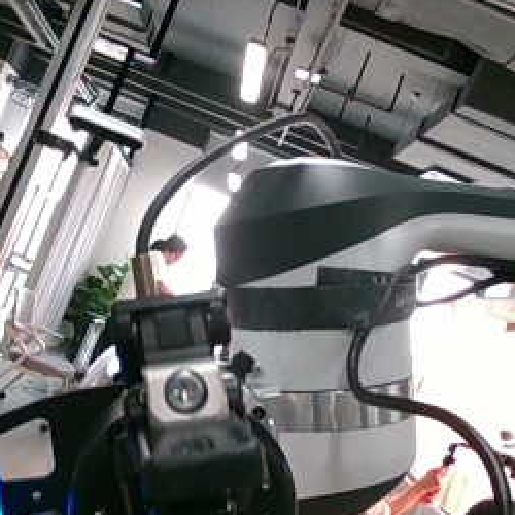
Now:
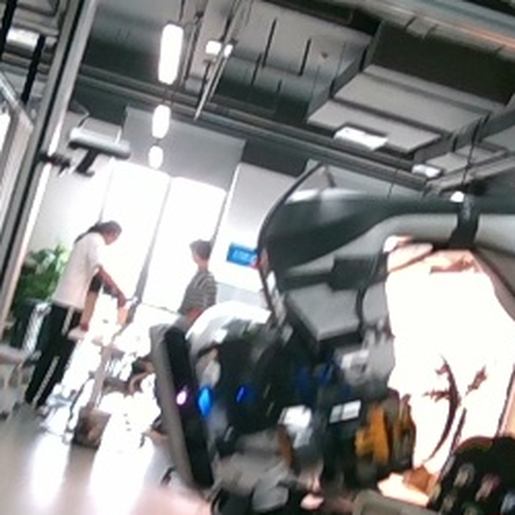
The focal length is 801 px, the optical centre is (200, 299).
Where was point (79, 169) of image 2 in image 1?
[82, 158]
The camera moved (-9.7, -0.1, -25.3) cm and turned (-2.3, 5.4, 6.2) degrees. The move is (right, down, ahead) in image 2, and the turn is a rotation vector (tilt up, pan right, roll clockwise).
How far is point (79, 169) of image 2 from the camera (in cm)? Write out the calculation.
In image 1: (82, 158)
Lens distortion: small
With the camera's turn undone = (82, 158) rotated by (2.3, -5.4, -6.2) degrees = (-14, 140)
Disparity in x = -14 - 79 = -93 px
Pixels from centre = -14 - 200 = -214 px
Depth = (focal length * move right - pixels from centre * move ahead) / disparity = (801 * (-9.7) - (-214) * (-25.3)) / (-93) = (-7769.7 - 5414.2) / (-93) = -13183.9 / (-93) = 141.8 cm
